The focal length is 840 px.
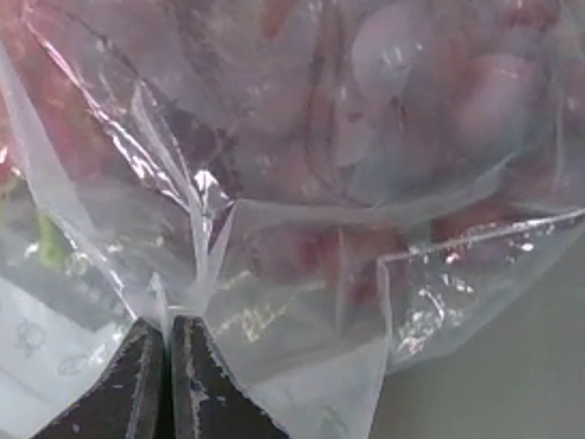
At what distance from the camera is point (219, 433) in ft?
0.30

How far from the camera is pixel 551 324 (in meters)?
0.22

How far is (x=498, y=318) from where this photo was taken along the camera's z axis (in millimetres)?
219

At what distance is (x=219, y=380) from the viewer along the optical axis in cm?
11.0

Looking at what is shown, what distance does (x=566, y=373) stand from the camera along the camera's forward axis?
0.700 ft

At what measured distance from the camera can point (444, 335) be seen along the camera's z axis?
22.7 cm

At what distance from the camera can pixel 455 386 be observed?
0.22 meters
